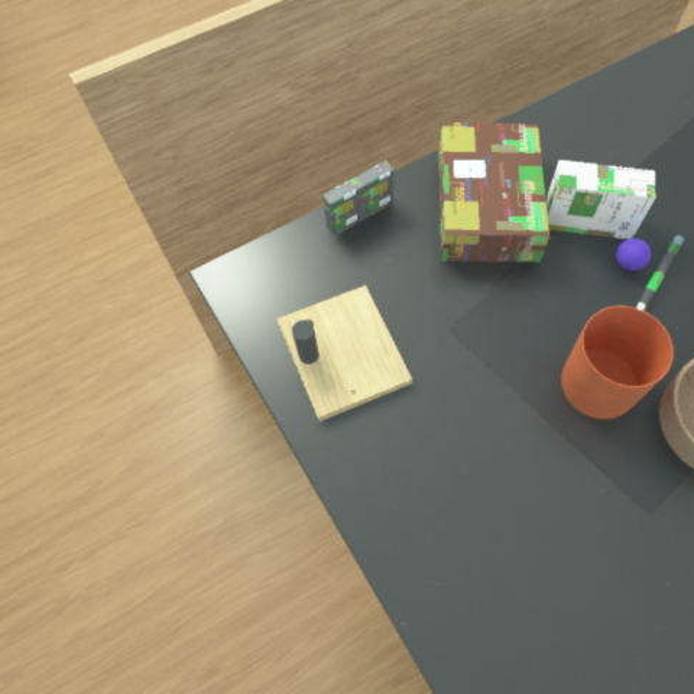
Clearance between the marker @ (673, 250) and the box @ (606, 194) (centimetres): 4 cm
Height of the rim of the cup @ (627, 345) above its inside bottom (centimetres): 10 cm
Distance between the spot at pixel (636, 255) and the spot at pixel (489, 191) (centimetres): 19 cm
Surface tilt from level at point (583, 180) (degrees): 0°
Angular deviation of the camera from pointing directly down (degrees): 26°
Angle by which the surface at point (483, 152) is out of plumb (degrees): 90°
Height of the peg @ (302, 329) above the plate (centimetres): 6 cm
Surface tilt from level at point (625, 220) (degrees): 90°
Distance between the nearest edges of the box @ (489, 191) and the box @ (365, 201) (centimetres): 6 cm
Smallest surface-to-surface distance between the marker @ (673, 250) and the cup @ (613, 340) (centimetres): 5 cm
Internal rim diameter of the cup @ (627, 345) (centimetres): 9 cm
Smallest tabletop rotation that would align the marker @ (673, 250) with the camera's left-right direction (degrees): 56°
